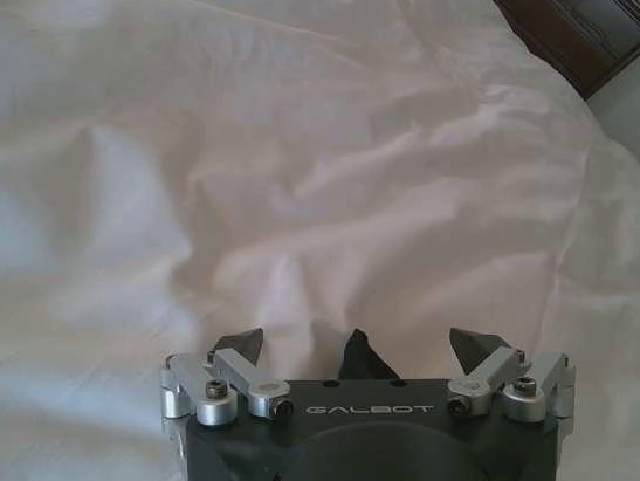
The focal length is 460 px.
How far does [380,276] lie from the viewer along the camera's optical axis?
0.933ft

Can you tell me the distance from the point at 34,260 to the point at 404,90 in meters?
0.409

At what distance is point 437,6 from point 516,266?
625mm

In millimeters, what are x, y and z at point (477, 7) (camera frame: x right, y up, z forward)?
(350, 517, 1004)

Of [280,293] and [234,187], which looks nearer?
[280,293]

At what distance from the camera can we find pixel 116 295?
0.654ft

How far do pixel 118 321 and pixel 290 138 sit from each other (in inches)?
7.67

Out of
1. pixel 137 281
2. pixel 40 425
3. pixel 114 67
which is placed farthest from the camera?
pixel 114 67

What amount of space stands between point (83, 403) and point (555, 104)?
909mm

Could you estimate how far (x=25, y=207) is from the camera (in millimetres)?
201

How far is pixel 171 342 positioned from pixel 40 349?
4.6 centimetres

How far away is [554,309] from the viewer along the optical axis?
1.294 feet

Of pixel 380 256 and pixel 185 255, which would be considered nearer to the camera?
pixel 185 255

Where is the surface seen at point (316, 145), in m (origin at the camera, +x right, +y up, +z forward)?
(-0.003, 0.073, 0.353)

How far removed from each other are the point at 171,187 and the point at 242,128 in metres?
0.086

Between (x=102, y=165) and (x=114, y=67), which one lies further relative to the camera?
(x=114, y=67)

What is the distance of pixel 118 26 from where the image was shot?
0.903 ft

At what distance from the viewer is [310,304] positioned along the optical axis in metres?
0.239

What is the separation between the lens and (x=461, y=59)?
0.767 meters

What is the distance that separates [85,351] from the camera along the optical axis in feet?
0.575

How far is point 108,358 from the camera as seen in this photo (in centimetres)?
17.7

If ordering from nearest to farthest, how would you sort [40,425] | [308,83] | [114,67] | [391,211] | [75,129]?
[40,425], [75,129], [114,67], [391,211], [308,83]

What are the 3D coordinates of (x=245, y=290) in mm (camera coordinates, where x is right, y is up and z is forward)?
(-37, -25, 229)
